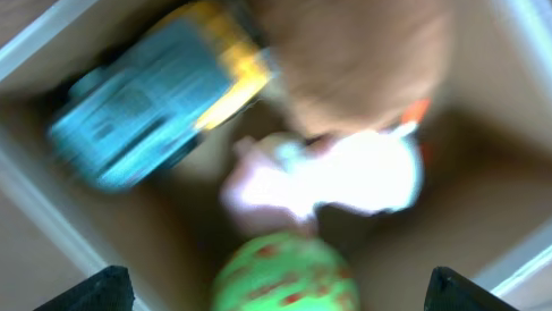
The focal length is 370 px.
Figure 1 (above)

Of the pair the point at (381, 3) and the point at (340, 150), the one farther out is the point at (340, 150).
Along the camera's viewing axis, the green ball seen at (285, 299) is 15.4 cm out.
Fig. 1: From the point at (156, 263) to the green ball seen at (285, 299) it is 6.2 cm.
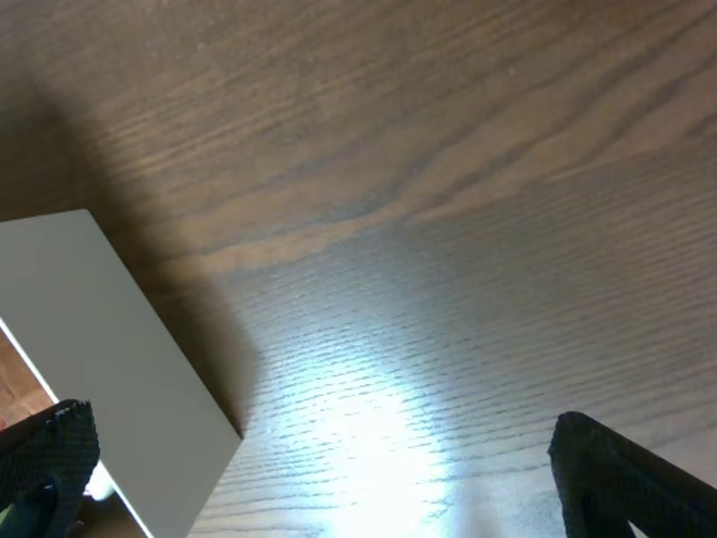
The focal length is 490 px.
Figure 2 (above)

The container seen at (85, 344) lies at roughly 25.7 cm from the camera.
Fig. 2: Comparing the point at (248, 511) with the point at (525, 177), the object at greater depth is the point at (248, 511).
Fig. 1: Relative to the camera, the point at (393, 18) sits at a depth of 15.2 cm.
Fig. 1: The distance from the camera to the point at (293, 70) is 15.9 cm.
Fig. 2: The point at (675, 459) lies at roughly 29.2 cm from the camera.
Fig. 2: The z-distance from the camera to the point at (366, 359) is 30.0 cm.
